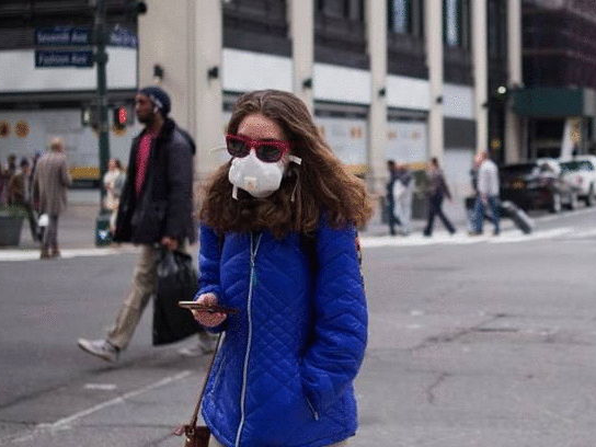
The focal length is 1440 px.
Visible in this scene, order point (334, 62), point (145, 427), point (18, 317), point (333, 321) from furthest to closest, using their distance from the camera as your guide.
point (334, 62) > point (18, 317) > point (145, 427) > point (333, 321)

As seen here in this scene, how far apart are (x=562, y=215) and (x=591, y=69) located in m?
36.8

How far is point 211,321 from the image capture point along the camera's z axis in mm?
4150

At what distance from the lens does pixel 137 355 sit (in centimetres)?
1100

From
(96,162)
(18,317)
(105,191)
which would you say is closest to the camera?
(18,317)

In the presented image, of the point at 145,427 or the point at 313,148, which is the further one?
the point at 145,427

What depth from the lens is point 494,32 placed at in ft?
219

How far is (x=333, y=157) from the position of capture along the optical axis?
4.28 metres

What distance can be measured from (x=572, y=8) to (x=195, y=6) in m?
40.8

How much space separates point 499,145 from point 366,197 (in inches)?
2426

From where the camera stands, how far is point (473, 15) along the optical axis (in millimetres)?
59579

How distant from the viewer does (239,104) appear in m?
4.23

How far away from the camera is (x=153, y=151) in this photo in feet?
33.5

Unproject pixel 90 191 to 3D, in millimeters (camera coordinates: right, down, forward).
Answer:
(-5493, -855, 38036)

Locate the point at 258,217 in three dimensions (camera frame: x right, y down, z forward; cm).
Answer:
(-12, -2, 416)

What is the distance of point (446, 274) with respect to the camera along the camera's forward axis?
1880 cm

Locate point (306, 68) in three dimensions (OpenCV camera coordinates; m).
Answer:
(0.25, -4.63, 42.87)

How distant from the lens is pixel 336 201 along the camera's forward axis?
4179 millimetres

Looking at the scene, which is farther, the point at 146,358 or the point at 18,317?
the point at 18,317

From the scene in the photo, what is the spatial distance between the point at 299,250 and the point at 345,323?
0.26m

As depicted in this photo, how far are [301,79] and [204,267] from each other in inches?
1516

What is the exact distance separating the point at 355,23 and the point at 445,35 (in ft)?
33.3
